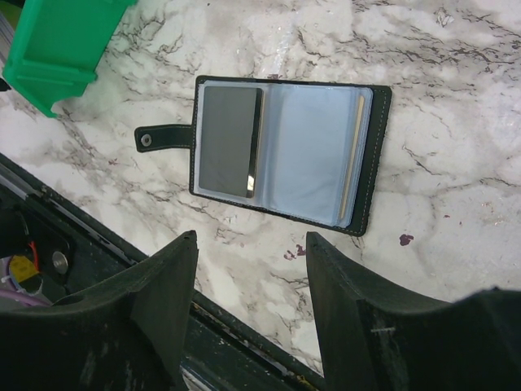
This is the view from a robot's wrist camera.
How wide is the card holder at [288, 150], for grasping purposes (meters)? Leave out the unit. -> 0.099
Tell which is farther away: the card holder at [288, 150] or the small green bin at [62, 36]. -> small green bin
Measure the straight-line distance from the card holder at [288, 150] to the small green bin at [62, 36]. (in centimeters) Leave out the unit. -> 22.3
